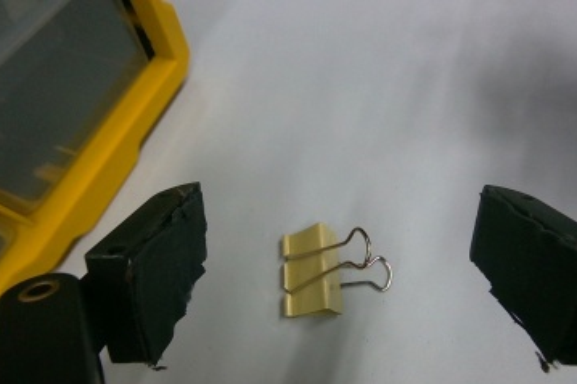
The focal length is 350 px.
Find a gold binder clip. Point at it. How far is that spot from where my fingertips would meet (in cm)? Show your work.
Where the fingertips would meet: pixel (336, 216), depth ≈ 11.4 cm
Gold binder clip: pixel (312, 285), depth ≈ 16.3 cm
Forward = object depth - fingertip depth = 16.3 - 11.4 = 4.9 cm
Right of the fingertips ≈ -0.7 cm
Down from the fingertips ≈ 3.6 cm
Straight-line distance = √(forward² + right² + down²) = √(4.9² + (-0.7)² + 3.6²) = 6.1 cm
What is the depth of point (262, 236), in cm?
19.0
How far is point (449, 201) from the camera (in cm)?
20.0
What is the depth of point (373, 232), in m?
0.192
